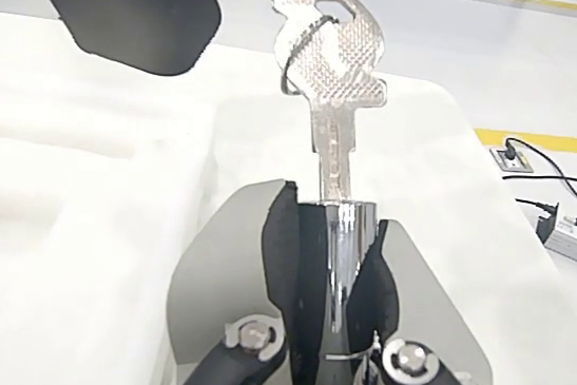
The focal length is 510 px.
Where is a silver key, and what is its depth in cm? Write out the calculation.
Position in the image: (328, 58)
Endpoints: (300, 92), (385, 87)
Size in the image = sqrt((385 - 300)^2 + (92 - 87)^2) = 85 px
Real size ≈ 2.1 cm
Distance from the camera = focal length * real size / size in the image = 510 * 2.1 / 85 = 12.6 cm
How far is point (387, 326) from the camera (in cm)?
10.0
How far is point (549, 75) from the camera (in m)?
2.269
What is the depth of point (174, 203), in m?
0.312
